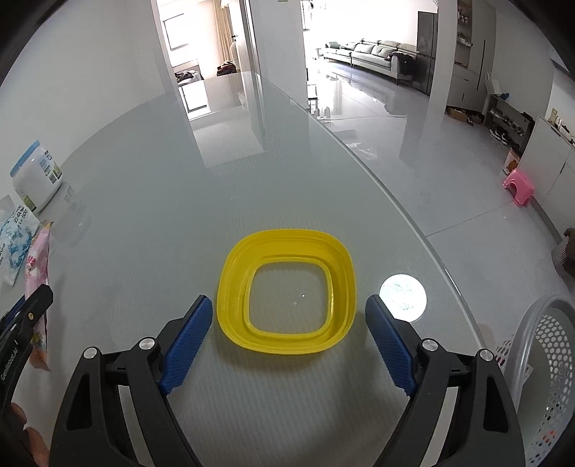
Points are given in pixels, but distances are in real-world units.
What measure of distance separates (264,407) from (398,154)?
1.837m

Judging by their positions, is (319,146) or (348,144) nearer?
(319,146)

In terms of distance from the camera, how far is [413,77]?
8.702 ft

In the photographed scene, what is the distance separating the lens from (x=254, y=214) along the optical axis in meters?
0.170

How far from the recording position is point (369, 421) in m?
0.081

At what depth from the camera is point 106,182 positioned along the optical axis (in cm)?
25.0

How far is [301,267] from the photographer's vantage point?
13.8 cm

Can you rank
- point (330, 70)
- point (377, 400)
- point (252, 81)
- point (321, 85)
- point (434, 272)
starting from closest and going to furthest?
point (377, 400) → point (434, 272) → point (252, 81) → point (321, 85) → point (330, 70)

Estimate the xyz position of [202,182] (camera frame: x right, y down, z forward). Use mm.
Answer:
(-86, -63, 204)

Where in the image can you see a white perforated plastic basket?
[539,363]

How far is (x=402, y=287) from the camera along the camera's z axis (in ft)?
0.409

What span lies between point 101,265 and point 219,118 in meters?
0.287

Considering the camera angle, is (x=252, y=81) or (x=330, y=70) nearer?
(x=252, y=81)

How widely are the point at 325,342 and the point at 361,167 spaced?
0.537 feet

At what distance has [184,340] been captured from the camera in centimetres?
8.0

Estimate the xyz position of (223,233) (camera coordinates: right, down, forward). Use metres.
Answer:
(-0.049, -0.009, 0.161)

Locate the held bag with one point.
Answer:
[36, 266]

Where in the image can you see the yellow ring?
[288,293]

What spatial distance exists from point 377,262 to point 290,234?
60 millimetres

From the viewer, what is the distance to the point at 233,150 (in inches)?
9.27
